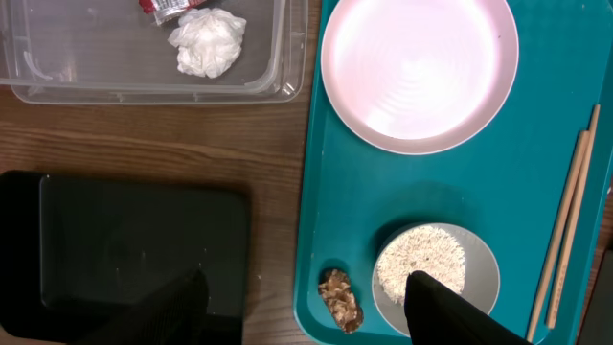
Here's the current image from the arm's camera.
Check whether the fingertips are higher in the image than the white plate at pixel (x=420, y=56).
no

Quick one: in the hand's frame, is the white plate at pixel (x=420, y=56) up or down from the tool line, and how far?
up 4.1 centimetres

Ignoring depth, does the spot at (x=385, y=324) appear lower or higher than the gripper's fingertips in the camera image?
lower

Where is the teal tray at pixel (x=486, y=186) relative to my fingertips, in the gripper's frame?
right 19.0 centimetres, then down 8.5 centimetres, then forward 21.9 centimetres

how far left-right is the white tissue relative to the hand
left 9.4 centimetres

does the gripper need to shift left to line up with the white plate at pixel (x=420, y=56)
no

